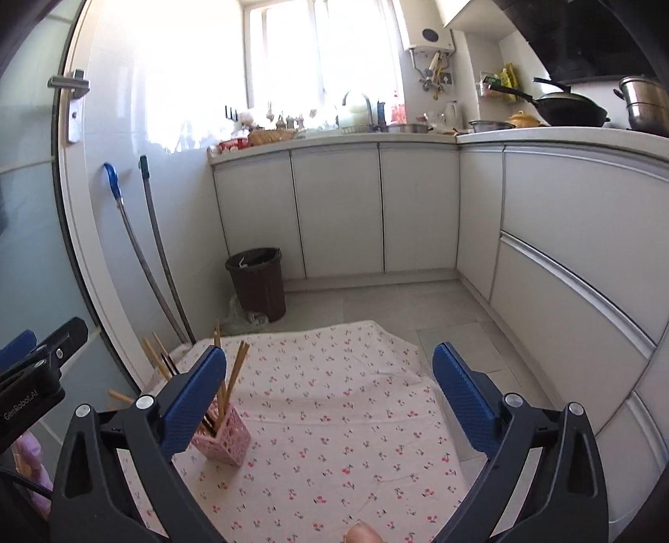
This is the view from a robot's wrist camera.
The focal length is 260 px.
Weighing the spot at (227, 194) against the spot at (508, 213) for camera distance, the nearer is the spot at (508, 213).
Of the spot at (174, 356) and the spot at (369, 183), the more remote from the camera is the spot at (369, 183).
Comparing how far the spot at (306, 315) and the spot at (328, 474) are from the camera, the farther is the spot at (306, 315).
From the spot at (227, 194) to the spot at (306, 315) it is 70.8 cm.
The spot at (330, 166) appears at a camera distance of 109.1 cm.
